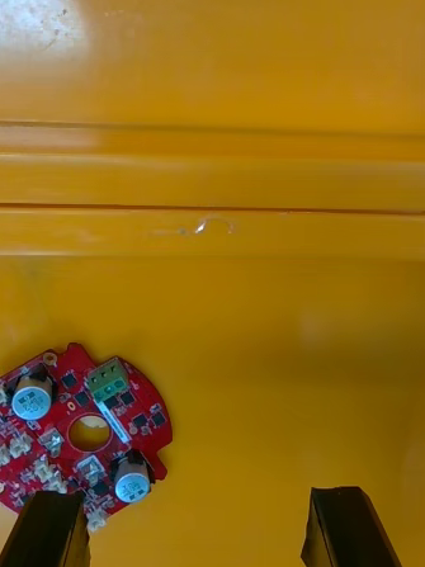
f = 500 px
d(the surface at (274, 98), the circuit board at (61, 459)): 0.189 m
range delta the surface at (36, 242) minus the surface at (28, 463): -0.084 m
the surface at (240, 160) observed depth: 0.145 m
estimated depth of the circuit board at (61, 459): 0.235 m
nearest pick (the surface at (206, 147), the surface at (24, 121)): the surface at (206, 147)
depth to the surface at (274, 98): 0.200 m
